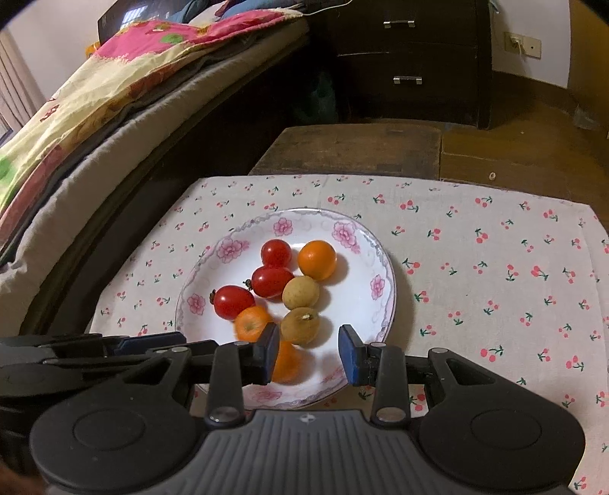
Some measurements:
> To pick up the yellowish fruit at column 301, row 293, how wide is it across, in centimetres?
Roughly 2.9 centimetres.
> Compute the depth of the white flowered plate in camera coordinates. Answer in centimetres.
Depth: 22.3 centimetres.
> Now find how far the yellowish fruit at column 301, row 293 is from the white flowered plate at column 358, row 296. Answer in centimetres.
My estimate is 4.6 centimetres.
